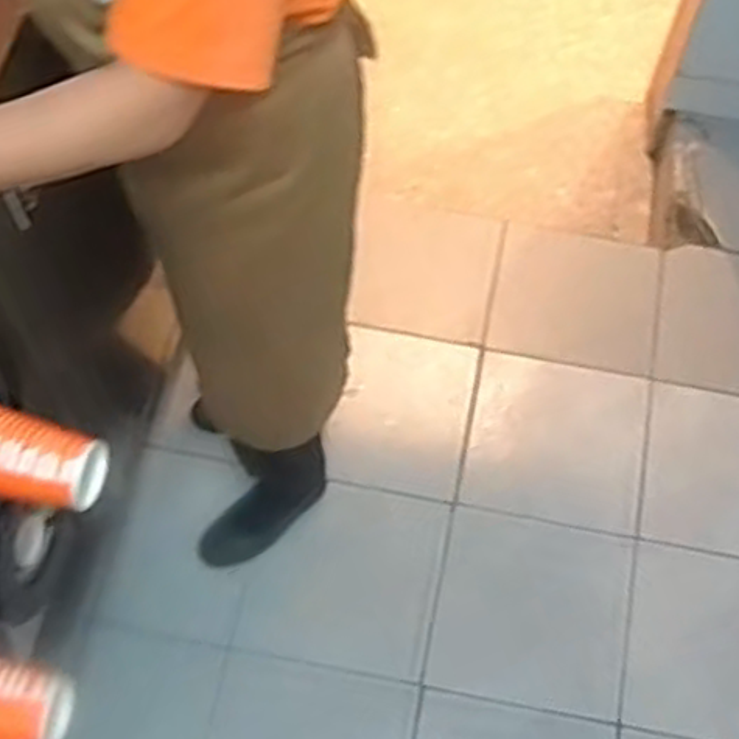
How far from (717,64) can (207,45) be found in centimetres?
154.8

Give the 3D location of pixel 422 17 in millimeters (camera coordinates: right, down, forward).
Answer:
(125, -806, 2434)

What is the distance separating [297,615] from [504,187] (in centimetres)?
99.0

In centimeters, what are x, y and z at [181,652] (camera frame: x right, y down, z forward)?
(-26.8, 40.6, 145.8)

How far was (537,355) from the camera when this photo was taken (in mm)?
1796

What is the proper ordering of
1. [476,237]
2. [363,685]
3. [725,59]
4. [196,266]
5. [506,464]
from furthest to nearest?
[725,59] > [476,237] > [506,464] > [363,685] > [196,266]

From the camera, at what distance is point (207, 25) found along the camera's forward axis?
734mm

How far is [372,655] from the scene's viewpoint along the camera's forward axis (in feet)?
4.943

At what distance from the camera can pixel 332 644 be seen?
4.938ft

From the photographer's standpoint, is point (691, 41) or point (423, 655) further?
point (691, 41)

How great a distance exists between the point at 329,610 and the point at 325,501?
167mm

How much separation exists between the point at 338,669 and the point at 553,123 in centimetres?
120.7

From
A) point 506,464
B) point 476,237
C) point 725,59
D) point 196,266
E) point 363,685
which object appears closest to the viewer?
point 196,266

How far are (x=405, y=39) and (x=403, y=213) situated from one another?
0.555 metres

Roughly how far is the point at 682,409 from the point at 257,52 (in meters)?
1.162

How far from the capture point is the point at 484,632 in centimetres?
153.2

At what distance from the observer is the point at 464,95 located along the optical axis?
2220 mm

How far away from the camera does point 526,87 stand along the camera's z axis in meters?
2.317

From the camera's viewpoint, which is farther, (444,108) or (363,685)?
(444,108)

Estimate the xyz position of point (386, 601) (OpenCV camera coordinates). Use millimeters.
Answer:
(27, 352, 1539)

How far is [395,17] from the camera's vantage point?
2.405 m

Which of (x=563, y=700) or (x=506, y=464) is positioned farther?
(x=506, y=464)

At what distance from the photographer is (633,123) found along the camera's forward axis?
7.274ft
